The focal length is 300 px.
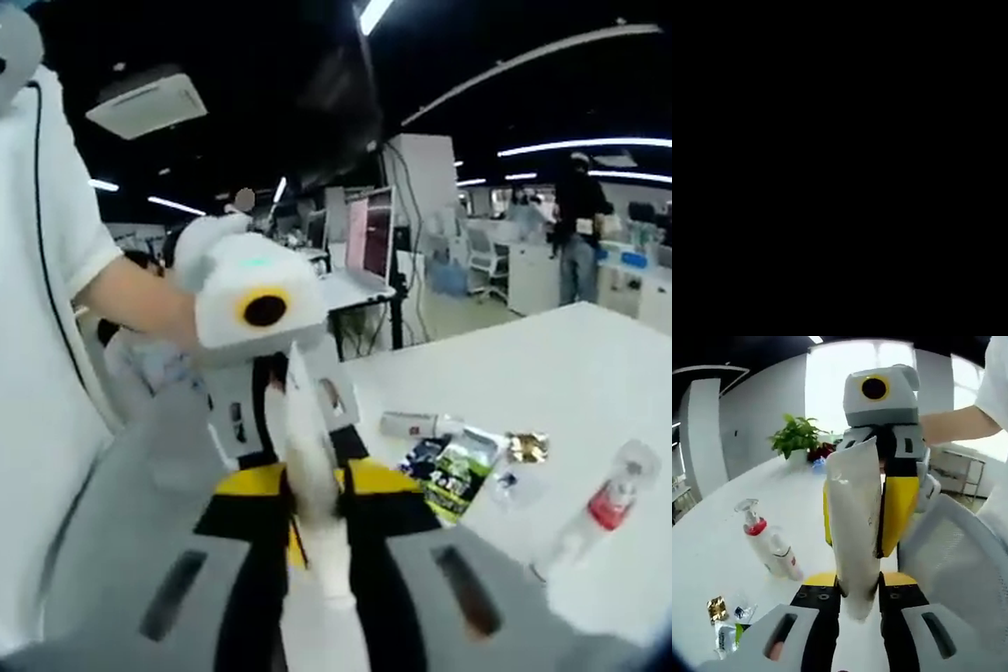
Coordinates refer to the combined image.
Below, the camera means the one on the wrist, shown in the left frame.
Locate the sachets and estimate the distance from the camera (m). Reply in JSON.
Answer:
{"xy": [462, 469], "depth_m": 0.321}

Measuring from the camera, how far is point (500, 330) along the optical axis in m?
0.697

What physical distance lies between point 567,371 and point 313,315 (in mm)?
584

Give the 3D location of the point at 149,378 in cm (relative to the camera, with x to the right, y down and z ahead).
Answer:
(-51.4, 12.0, 68.7)

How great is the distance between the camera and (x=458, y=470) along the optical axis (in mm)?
320

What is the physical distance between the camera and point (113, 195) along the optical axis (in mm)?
3352

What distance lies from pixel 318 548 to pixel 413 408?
1.274ft

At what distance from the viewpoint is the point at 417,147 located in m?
3.928

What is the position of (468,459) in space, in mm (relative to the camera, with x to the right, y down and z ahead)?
(176, 162, 334)

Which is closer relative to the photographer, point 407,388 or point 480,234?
point 407,388

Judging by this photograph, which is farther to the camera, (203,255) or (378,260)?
(378,260)

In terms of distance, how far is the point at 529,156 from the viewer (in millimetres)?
3359

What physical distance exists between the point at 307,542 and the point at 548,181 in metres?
5.378

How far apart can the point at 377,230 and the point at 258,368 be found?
0.592 metres

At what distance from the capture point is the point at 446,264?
3503mm

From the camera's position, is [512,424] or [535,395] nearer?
[512,424]

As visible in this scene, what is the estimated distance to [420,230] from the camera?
4.274m

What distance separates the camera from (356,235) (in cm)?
82.5

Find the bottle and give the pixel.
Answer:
[602, 507]

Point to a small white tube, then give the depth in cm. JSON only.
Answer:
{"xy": [411, 423], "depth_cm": 39.1}
